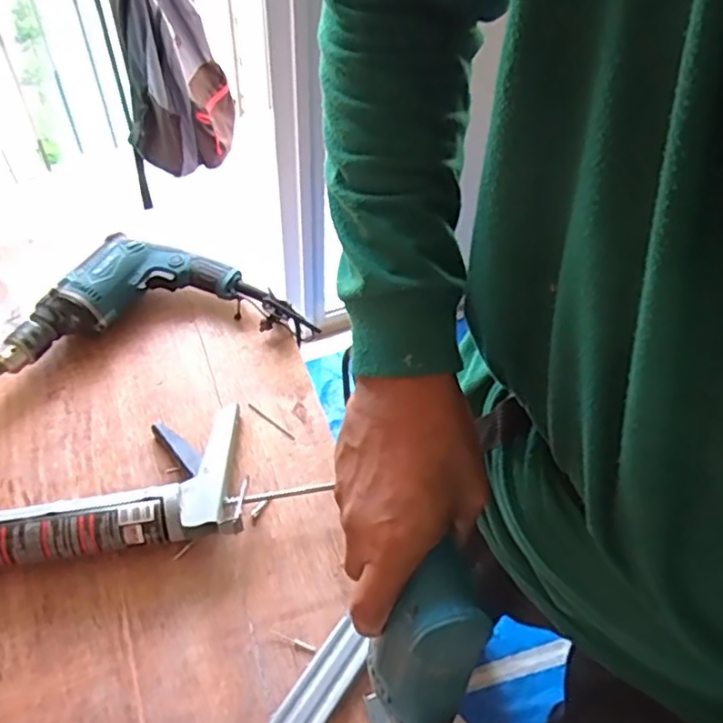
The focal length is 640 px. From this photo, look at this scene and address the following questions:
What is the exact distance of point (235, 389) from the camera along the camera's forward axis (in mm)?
734

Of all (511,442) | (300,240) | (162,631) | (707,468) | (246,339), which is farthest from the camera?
(300,240)

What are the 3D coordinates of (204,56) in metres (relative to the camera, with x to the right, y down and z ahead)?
(-0.389, -0.752, 1.523)

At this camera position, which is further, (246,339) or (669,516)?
(246,339)

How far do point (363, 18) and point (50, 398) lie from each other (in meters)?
0.562

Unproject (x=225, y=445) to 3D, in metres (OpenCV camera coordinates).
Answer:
(-0.140, 0.085, 0.649)

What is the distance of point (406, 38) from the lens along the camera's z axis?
1.078 ft

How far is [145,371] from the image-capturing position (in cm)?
73.5

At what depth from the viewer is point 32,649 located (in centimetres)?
55.0

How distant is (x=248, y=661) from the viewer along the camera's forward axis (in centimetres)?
55.5

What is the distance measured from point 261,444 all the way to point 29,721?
31.3cm

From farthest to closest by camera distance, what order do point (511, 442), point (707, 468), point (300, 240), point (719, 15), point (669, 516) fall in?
point (300, 240)
point (511, 442)
point (669, 516)
point (707, 468)
point (719, 15)

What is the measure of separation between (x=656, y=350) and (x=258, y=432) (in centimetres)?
51.3

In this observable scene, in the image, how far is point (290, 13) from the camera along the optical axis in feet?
3.395

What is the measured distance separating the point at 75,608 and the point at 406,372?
41.8cm

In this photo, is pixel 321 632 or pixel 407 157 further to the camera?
pixel 321 632

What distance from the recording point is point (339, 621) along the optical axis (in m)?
0.572

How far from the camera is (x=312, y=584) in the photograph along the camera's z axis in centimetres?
60.2

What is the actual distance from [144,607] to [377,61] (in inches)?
19.55

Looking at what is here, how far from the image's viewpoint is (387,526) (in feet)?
1.180

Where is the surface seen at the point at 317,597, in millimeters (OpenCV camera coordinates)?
(-41, 216, 594)

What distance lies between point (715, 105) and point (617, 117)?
0.036 meters

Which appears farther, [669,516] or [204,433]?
[204,433]
